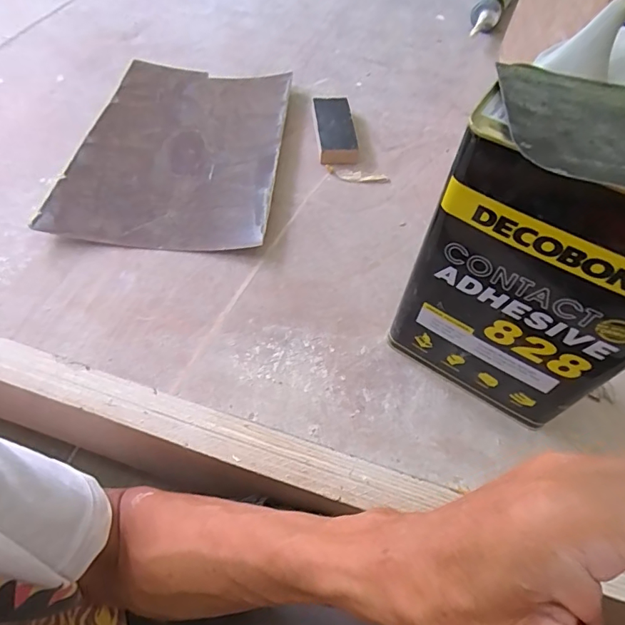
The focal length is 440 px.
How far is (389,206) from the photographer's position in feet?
1.86

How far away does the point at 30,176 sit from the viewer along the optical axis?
0.55m

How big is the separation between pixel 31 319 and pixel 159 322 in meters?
0.12

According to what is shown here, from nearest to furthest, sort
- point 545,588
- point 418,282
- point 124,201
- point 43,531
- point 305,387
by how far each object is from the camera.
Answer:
1. point 545,588
2. point 43,531
3. point 418,282
4. point 305,387
5. point 124,201

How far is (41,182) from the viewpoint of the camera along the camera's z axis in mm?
547

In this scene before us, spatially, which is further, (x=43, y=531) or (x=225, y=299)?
(x=225, y=299)

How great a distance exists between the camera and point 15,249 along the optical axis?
19.14 inches

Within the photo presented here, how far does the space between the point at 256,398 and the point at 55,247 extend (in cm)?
29.3

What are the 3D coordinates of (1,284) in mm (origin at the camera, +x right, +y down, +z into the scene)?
(-327, -30, 462)

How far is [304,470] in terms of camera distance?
330mm

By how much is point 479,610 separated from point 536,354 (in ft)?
0.78

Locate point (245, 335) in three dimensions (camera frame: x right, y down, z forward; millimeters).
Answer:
(-68, 23, 442)

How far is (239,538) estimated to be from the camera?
9.42 inches

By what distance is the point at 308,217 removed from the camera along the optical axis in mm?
545

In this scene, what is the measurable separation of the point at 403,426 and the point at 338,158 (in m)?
0.37

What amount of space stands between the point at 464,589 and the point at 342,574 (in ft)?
0.20

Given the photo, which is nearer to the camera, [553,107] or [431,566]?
[431,566]

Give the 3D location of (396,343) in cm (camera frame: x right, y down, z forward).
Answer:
(8.2, 3.1, 43.2)

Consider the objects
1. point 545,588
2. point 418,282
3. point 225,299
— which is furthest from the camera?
point 225,299

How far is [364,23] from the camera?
89.1 centimetres

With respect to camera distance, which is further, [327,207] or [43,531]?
[327,207]

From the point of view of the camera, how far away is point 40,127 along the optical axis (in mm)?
621

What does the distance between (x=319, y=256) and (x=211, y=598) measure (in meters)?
0.35
